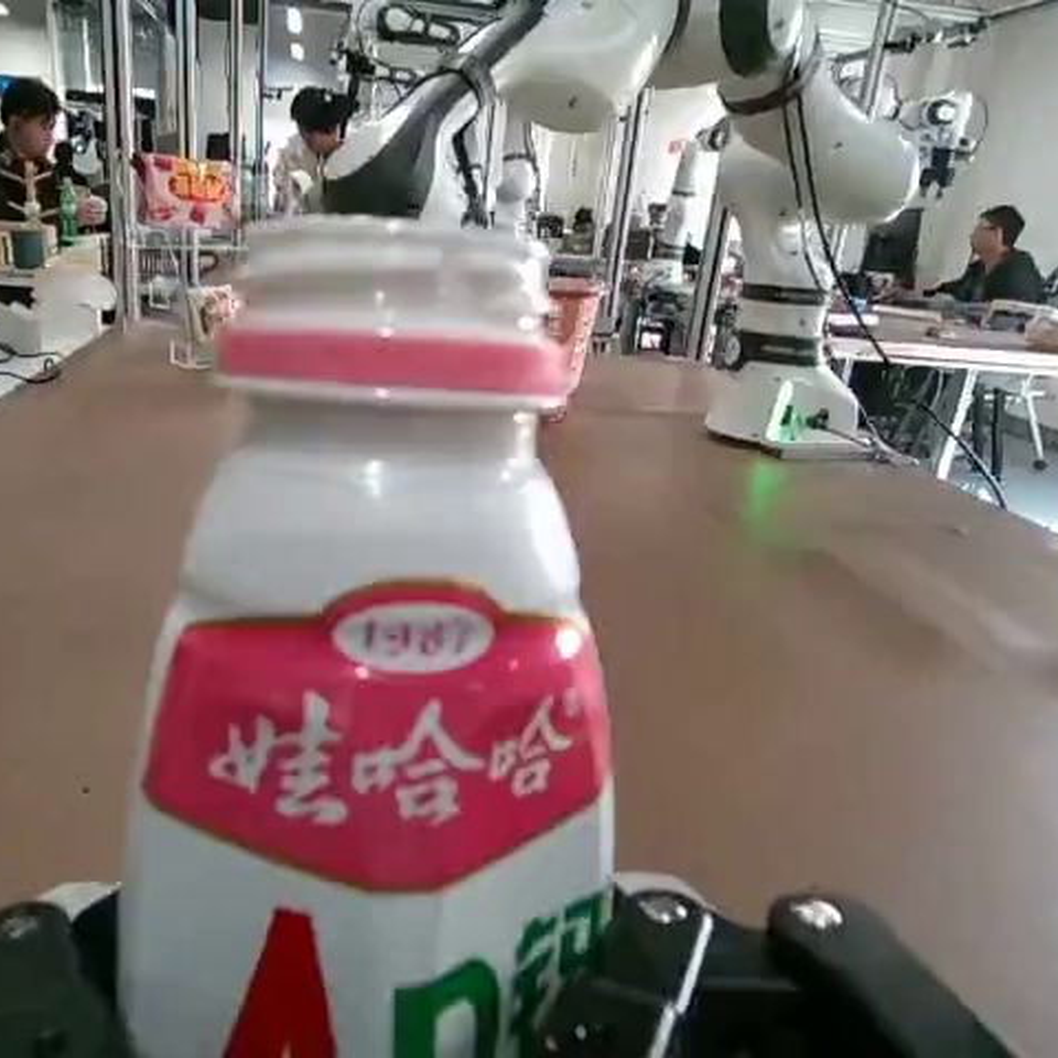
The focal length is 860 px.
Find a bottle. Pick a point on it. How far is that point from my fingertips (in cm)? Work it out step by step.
Where the fingertips would meet: pixel (401, 818), depth: about 15.6 cm
Bottle: pixel (366, 752), depth: about 7.6 cm
Forward = object depth - fingertip depth = 7.6 - 15.6 = -8.0 cm
Right of the fingertips: about 0.1 cm
Down from the fingertips: about -3.2 cm
Distance = sqrt(forward^2 + right^2 + down^2) = sqrt((-8.0)^2 + 0.1^2 + (-3.2)^2) = 8.6 cm
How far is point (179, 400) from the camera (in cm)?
111.6
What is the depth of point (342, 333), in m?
0.082
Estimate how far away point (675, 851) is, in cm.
39.2
